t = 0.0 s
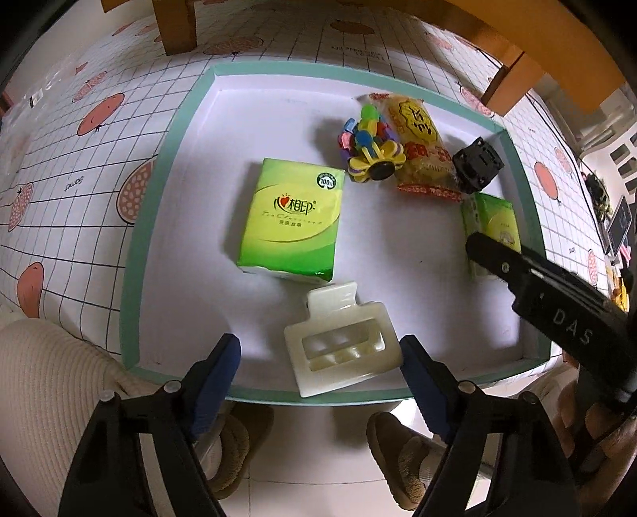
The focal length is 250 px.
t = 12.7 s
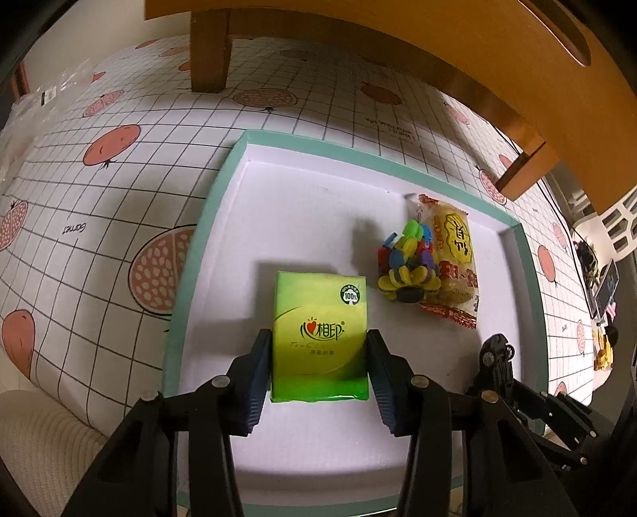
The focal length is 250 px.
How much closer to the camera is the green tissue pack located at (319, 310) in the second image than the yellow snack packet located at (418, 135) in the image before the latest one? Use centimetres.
2.6
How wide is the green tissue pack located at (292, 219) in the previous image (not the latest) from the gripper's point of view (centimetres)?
4.6
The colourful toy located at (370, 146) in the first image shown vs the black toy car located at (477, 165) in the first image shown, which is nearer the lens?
colourful toy
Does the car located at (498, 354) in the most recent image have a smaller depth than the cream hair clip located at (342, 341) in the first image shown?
No.
